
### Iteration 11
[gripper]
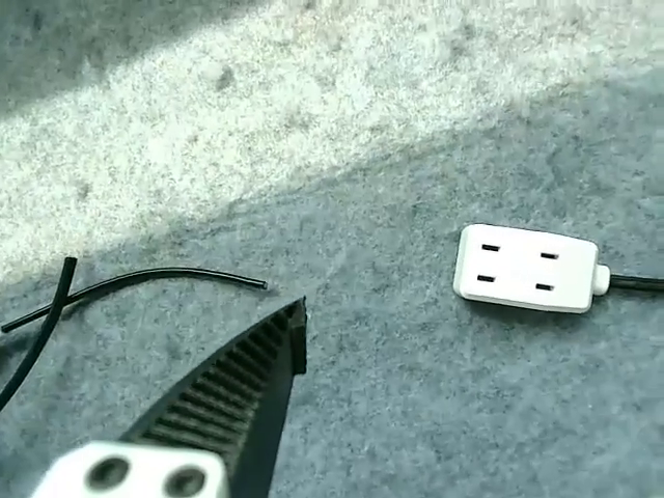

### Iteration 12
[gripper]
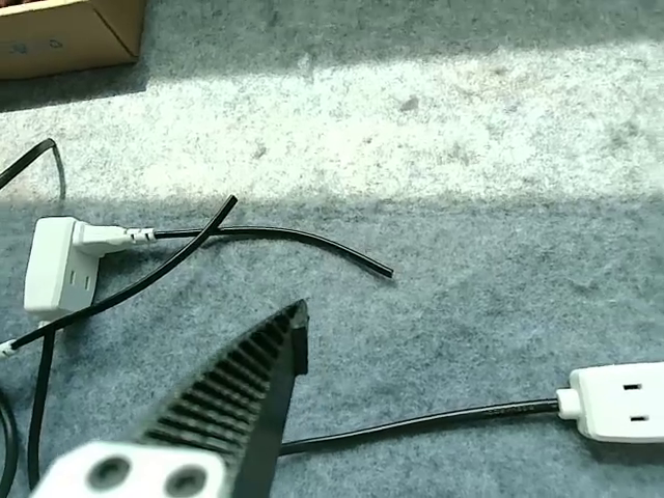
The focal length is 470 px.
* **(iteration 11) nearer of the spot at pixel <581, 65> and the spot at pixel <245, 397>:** the spot at pixel <245, 397>
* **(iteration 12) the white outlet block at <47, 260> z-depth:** 230 millimetres
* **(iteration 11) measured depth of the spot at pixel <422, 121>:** 194 millimetres
